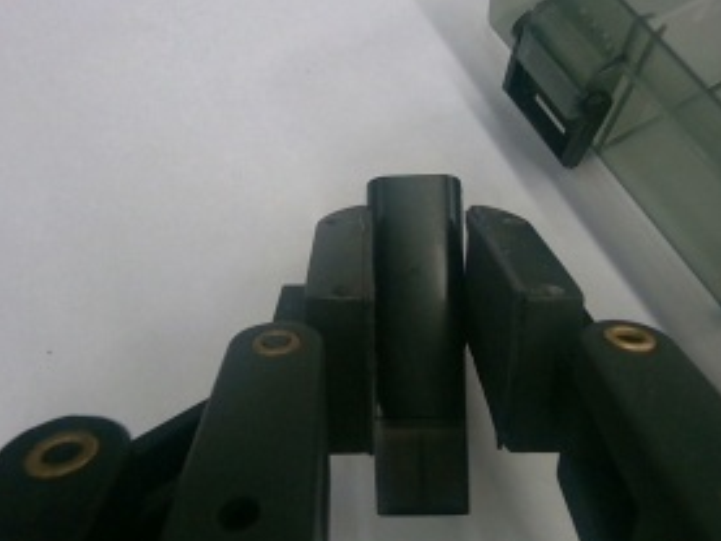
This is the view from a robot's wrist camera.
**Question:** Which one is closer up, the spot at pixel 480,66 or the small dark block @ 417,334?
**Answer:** The small dark block @ 417,334

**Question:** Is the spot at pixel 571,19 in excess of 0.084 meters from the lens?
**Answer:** Yes

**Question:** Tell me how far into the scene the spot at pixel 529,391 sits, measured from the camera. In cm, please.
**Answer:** 7.9 centimeters

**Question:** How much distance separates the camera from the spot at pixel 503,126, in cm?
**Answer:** 14.0 centimeters

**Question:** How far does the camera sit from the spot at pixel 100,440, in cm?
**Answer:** 6.2 centimeters

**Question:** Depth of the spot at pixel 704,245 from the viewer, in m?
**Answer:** 0.111 meters

